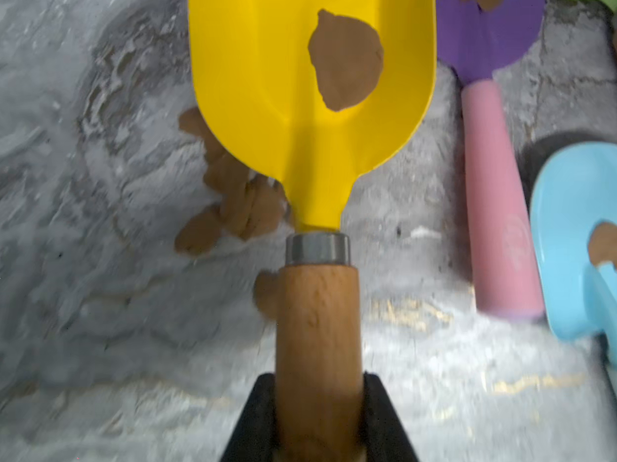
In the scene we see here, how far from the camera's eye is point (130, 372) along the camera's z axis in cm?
17.4

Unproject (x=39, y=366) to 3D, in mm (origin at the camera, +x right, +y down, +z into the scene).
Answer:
(-132, 62, 176)

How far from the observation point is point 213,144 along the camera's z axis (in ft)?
0.561

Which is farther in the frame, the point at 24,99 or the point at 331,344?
the point at 24,99

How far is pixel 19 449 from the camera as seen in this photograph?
0.176m

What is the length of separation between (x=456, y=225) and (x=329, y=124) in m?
0.098

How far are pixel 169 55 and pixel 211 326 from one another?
0.435ft

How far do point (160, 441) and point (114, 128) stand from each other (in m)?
0.149

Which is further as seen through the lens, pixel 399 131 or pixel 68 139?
pixel 68 139

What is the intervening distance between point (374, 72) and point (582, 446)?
0.649 ft

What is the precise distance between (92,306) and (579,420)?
250mm

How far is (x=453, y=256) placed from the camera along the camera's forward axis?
166mm

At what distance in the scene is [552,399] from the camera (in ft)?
0.540

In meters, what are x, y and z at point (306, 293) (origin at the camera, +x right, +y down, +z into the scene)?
(0.000, 0.014, 0.084)

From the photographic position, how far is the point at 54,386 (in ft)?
0.576

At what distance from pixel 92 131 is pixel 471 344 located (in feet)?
0.717

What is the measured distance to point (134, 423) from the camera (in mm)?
174

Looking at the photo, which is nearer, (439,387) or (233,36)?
(233,36)

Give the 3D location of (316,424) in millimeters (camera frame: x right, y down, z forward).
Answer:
(2, 39, 75)

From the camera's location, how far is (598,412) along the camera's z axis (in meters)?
0.164

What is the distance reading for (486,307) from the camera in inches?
5.39
